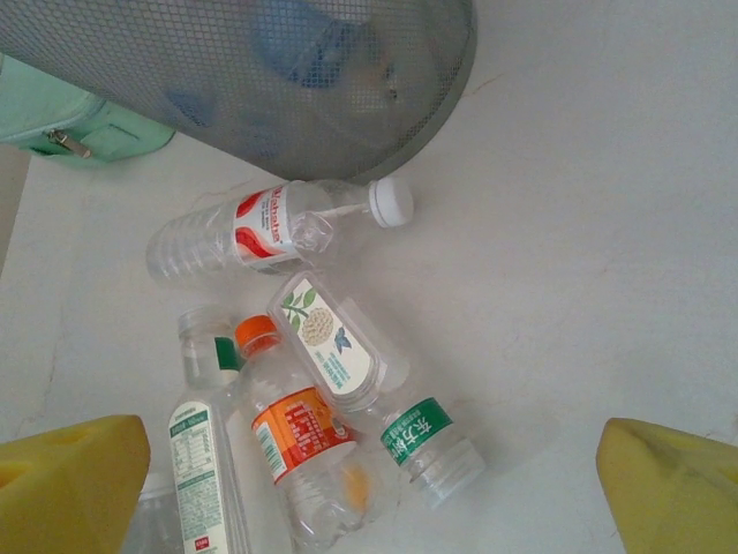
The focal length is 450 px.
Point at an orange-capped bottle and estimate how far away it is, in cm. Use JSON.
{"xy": [294, 427], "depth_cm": 27.3}
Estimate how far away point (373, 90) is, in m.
0.259
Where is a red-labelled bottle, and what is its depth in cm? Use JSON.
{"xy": [271, 225], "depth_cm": 30.2}
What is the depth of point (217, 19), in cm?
17.7
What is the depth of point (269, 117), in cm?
24.4
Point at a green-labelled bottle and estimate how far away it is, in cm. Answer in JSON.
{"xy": [421, 439], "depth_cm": 24.1}
